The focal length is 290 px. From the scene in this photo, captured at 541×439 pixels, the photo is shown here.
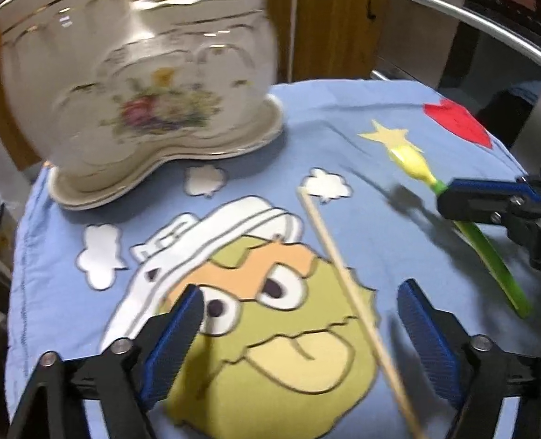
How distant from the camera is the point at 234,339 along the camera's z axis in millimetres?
128

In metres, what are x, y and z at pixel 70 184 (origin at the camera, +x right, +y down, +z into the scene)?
(-0.135, -0.022, 0.158)

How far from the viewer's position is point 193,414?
0.105 meters

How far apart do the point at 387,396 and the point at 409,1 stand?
63.1 cm

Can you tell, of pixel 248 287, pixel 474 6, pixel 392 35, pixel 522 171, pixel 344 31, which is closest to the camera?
pixel 248 287

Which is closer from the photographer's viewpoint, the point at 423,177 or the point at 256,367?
the point at 256,367

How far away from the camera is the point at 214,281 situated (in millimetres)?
147

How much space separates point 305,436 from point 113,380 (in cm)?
8.5

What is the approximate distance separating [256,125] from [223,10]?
8.5cm

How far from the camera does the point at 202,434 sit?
9.9 centimetres

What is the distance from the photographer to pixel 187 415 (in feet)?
0.342

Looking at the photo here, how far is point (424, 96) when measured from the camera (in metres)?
0.274

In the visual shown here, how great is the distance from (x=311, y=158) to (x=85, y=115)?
152 millimetres

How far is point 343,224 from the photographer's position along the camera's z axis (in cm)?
16.9

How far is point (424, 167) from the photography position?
14.6cm

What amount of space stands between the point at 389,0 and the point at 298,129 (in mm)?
504

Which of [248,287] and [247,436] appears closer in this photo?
[247,436]

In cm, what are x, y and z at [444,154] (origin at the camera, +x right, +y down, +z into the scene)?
(14.7, -5.5, 20.8)

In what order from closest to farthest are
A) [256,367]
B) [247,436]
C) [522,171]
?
[247,436] < [256,367] < [522,171]

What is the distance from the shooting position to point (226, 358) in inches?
4.81

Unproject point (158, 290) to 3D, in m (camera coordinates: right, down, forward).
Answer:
(-0.061, 0.038, 0.143)

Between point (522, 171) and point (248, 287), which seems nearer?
point (248, 287)

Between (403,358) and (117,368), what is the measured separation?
0.401 ft
